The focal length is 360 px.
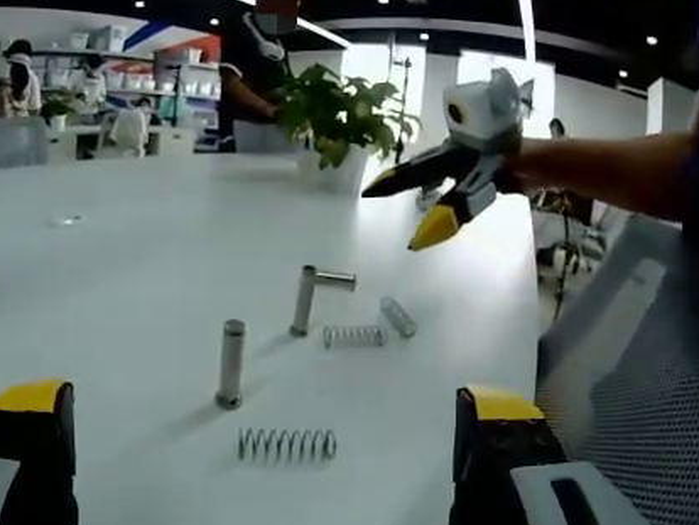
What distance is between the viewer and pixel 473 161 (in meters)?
0.351

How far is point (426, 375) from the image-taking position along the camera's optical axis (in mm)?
269

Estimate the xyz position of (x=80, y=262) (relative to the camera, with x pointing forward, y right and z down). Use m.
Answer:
(0.304, -0.286, 0.007)

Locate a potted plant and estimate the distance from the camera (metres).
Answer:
(331, 117), 0.809 metres

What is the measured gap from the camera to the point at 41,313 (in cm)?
21.0

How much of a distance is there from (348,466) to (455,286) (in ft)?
1.034

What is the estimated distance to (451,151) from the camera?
1.220 feet

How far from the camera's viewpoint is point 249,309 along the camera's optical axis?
0.309 metres

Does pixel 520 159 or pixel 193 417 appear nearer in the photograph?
pixel 193 417

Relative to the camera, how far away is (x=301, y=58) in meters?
5.272

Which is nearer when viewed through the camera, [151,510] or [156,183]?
[151,510]

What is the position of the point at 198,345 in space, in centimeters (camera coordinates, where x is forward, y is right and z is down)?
(24.5, -11.0, 6.4)

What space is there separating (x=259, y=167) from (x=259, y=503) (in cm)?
111.1

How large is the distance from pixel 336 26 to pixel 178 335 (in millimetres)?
6044

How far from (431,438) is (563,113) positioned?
517.4 cm

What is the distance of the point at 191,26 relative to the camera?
3.930m

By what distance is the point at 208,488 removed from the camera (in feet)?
0.462

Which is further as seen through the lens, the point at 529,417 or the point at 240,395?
the point at 240,395
